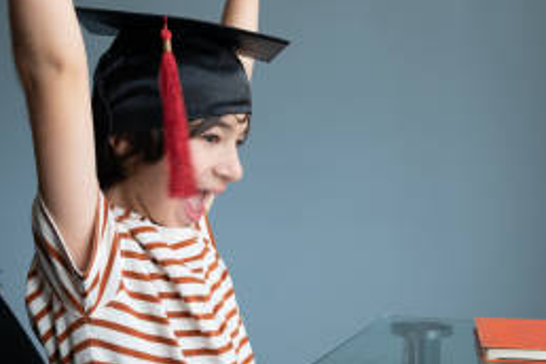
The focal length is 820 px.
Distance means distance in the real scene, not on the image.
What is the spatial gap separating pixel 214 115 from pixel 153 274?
0.23 metres

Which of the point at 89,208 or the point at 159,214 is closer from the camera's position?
the point at 89,208

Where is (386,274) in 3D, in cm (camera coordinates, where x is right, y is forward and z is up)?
(42, 303, -34)

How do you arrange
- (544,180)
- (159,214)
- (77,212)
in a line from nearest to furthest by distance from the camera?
(77,212) < (159,214) < (544,180)

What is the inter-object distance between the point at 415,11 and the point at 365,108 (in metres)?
0.40

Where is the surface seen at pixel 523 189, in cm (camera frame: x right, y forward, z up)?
(88, 284, -3)

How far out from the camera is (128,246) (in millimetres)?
1028

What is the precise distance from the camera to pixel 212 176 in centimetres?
112

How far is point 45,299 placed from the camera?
39.9 inches

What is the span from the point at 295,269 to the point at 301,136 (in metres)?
0.51

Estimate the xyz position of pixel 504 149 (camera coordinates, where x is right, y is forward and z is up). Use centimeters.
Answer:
(82, 286, 12)

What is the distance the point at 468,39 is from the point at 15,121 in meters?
1.93

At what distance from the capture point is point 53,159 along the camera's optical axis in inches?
35.6

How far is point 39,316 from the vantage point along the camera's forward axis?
3.34ft

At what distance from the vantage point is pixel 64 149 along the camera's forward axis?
0.90 meters

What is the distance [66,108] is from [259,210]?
2.34 metres

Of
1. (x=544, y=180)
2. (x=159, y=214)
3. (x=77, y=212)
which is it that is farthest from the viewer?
(x=544, y=180)

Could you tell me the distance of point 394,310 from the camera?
3015 millimetres

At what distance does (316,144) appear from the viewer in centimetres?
313

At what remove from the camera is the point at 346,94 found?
3.08 meters

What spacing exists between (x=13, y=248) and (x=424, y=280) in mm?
1766

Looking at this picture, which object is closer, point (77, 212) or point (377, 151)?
point (77, 212)

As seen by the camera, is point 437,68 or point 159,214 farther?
point 437,68
